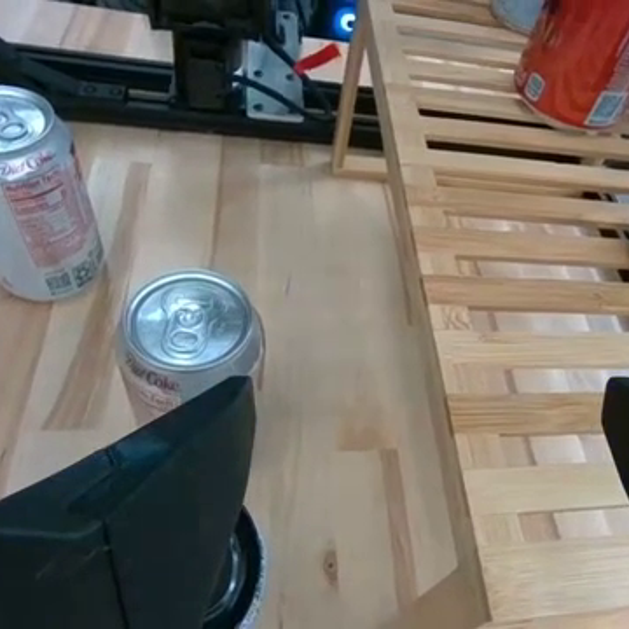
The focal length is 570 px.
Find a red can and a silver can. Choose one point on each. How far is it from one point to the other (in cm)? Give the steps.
Red can: at (598, 42), depth ≈ 27.3 cm
Silver can: at (191, 334), depth ≈ 24.3 cm
Difference in the image plane ≈ 23.2 cm
Depth difference = 27.3 - 24.3 = 3.0 cm
Total distance = √(difference in the image plane² + depth difference²) = √(23.2² + 3.0²) = 23.4 cm
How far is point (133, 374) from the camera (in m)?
0.239
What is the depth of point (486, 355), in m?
0.212
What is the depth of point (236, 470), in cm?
9.4
